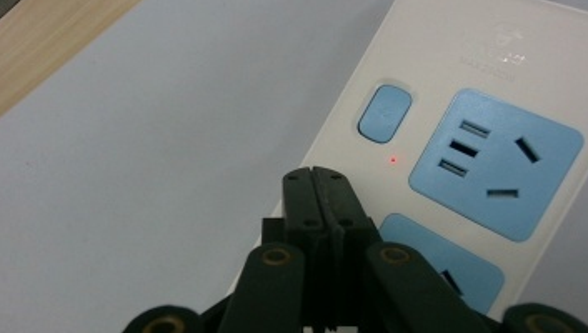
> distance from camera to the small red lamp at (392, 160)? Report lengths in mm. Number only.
109
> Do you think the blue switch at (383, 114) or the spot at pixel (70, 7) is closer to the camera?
blue switch at (383, 114)
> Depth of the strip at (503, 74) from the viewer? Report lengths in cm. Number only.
10.5
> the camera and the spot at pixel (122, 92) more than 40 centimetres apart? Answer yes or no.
No
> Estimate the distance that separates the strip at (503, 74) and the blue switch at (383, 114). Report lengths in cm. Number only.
3.5
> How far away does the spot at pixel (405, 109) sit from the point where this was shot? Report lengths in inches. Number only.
4.4
